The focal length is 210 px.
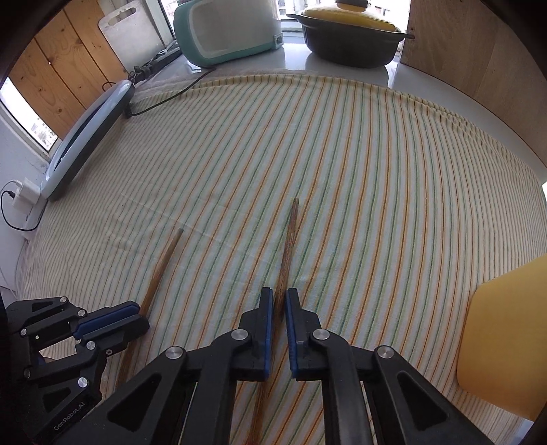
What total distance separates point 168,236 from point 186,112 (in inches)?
6.26

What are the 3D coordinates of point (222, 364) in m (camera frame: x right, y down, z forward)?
(-0.018, 0.043, 0.061)

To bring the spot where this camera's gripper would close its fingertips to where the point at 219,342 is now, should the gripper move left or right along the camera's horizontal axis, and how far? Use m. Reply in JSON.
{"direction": "left", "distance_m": 0.023}

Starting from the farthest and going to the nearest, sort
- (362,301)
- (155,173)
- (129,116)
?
1. (129,116)
2. (155,173)
3. (362,301)

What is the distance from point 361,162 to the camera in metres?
0.154

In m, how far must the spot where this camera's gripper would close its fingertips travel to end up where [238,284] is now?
0.026

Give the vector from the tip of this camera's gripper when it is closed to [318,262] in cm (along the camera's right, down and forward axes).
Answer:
(2.7, -2.1, 0.3)

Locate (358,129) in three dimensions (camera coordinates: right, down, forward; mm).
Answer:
(77, -101, 166)

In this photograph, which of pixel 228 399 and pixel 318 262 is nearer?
pixel 228 399

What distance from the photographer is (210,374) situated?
5.6 centimetres

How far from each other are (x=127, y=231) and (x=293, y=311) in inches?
6.38

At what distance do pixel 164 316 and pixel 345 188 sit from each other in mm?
163

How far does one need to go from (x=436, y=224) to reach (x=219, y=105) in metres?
0.245

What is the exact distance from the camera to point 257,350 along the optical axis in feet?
0.239

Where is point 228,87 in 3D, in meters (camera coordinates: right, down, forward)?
(-0.058, -0.189, 0.210)

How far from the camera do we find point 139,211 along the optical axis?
0.533 ft

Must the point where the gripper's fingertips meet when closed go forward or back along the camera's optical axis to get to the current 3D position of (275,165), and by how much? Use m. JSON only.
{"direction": "forward", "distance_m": 0.031}

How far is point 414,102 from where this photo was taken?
17.2cm

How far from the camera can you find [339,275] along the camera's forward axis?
128 mm

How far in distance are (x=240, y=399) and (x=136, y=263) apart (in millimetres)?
131

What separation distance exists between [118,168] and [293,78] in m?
0.235

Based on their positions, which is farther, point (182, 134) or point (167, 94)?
point (167, 94)

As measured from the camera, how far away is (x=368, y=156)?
155 millimetres

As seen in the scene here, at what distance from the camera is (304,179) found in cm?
15.3

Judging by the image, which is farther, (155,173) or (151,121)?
(151,121)

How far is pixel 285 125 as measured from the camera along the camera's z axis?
0.175 m

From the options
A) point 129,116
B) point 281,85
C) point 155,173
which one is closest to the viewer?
point 155,173
